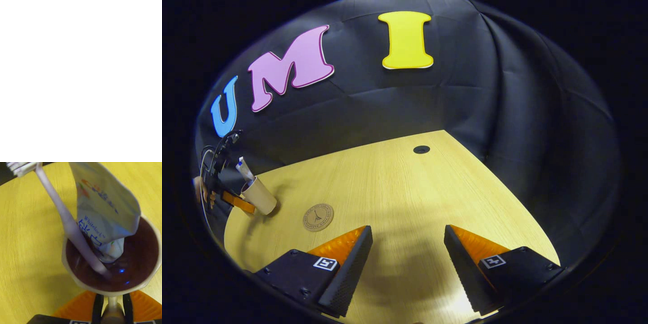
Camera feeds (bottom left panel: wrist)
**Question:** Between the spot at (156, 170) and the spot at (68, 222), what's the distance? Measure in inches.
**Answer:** I'd say 11.8 inches.

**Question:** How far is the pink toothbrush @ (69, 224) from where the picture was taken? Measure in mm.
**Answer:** Close to 90 millimetres.

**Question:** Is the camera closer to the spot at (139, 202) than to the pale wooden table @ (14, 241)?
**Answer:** Yes.

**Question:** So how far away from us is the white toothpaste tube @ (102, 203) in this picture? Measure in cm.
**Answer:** About 6.4 centimetres.

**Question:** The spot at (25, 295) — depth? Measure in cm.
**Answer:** The depth is 22.5 centimetres.

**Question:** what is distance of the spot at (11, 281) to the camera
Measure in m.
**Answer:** About 0.239 metres.

